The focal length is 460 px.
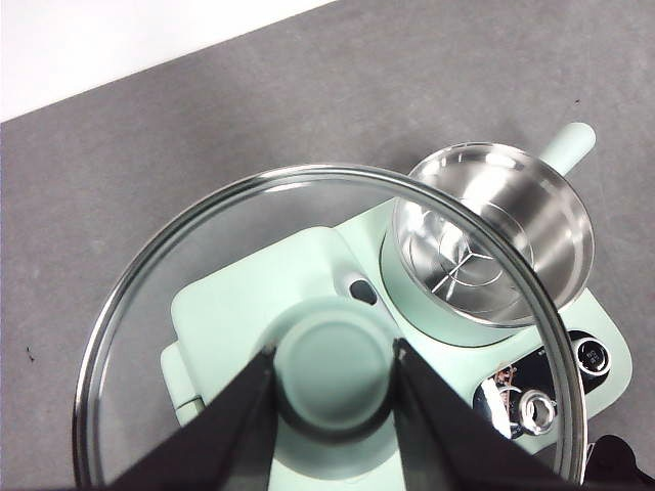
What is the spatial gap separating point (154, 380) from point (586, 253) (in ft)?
1.296

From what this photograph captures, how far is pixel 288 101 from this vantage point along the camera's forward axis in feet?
1.883

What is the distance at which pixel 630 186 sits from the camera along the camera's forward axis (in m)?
0.550

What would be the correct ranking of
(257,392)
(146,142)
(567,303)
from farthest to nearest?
(146,142) → (567,303) → (257,392)

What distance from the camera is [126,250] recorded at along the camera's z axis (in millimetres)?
493

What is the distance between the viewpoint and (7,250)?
48.7 cm

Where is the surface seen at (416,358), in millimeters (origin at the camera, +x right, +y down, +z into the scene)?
(19, 26, 108)

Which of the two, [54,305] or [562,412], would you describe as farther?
[54,305]

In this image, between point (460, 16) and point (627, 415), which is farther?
point (460, 16)

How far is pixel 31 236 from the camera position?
494 mm

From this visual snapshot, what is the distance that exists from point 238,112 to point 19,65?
231 millimetres

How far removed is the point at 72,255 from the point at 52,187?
88mm

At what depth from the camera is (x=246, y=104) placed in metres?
0.570

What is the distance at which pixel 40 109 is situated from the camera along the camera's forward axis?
554 millimetres

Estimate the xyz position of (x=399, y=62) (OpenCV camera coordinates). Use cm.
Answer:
(8.4, -23.8, 60.5)

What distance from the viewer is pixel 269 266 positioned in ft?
1.317

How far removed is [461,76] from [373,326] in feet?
1.851

